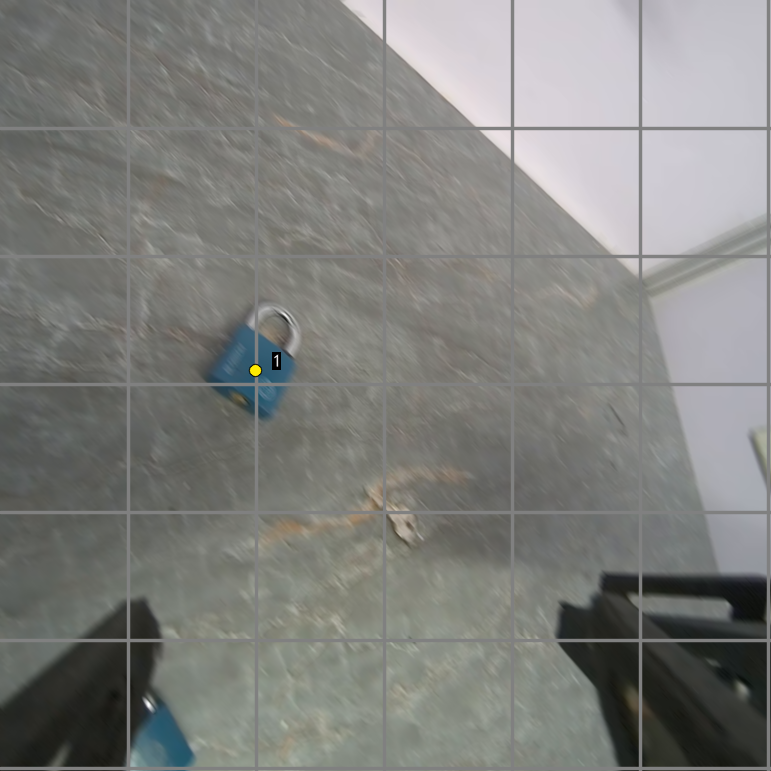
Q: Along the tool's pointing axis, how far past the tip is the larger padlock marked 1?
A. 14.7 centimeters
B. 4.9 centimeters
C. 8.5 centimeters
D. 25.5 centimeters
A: A
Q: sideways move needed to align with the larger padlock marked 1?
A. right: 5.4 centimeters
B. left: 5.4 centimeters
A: B
